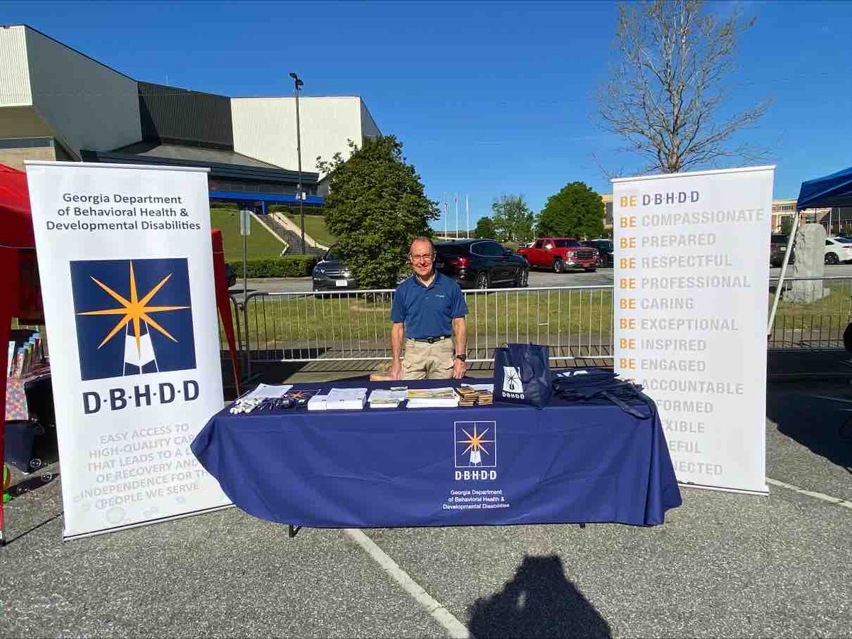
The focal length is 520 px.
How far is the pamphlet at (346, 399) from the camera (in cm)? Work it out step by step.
Edge pixels: (326, 399), (365, 399)
Real span ≈ 25.6 cm
Apparent span = 365 − 326 = 39 px
Depth = focal length × real span / apparent span = 520 × 25.6 / 39 = 341.3 cm
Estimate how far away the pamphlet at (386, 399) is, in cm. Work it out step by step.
Edge pixels: (367, 398), (405, 398)
Real span ≈ 25.2 cm
Apparent span = 405 − 367 = 38 px
Depth = focal length × real span / apparent span = 520 × 25.2 / 38 = 344.8 cm
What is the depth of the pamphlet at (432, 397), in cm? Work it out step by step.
Edge pixels: (406, 398), (459, 397)
Real span ≈ 35.1 cm
Apparent span = √((459 − 406)² + (398 − 397)²) = 53 px
Depth = focal length × real span / apparent span = 520 × 35.1 / 53 = 344.4 cm
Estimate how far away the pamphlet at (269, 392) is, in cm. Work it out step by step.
Edge pixels: (240, 398), (292, 385)
Real span ≈ 39.5 cm
Apparent span = √((292 − 240)² + (398 − 385)²) = 54 px
Depth = focal length × real span / apparent span = 520 × 39.5 / 54 = 380.4 cm
